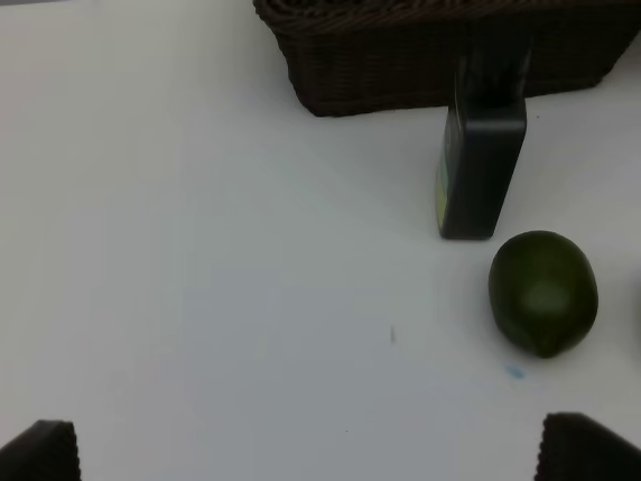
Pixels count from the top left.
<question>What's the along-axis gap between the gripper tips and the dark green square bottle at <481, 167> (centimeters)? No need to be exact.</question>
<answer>28</answer>
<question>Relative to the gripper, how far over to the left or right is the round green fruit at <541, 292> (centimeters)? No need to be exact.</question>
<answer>right 13</answer>
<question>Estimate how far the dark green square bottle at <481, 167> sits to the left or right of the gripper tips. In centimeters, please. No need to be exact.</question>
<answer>right 11</answer>
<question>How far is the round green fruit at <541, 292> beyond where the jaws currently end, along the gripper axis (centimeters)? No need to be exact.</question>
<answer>23</answer>
